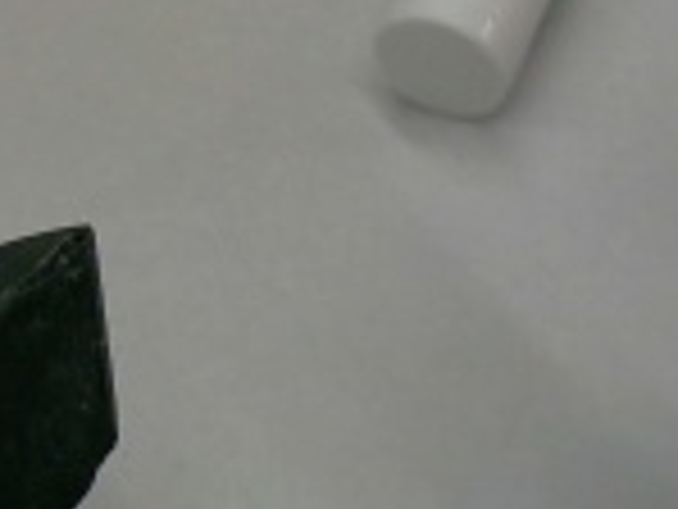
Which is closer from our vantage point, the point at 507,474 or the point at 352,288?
the point at 507,474

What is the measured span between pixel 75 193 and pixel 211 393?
0.05 metres

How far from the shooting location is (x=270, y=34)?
202 mm

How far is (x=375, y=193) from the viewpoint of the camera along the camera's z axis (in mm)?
178

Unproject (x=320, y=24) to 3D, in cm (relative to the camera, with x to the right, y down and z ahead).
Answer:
(-0.3, -4.7, 20.1)

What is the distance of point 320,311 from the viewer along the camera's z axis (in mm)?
167

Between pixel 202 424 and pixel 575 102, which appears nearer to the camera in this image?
pixel 202 424

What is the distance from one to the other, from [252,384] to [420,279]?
0.03m

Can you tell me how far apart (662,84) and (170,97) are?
0.10 m

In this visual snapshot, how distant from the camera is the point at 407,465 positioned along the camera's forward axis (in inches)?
5.95

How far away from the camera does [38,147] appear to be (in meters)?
0.20

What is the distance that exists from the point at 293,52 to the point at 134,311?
61mm

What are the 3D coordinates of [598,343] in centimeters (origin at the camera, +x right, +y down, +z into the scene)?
(4.2, 1.4, 15.6)

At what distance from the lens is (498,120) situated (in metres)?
0.18

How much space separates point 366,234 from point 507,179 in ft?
0.09

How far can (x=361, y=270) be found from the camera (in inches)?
6.68

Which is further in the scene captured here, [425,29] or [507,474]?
[425,29]

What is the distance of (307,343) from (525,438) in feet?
0.13

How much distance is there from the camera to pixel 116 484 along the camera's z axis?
157mm

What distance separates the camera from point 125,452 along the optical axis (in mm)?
159

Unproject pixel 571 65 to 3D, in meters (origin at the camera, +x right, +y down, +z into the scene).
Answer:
(0.045, -0.037, 0.186)
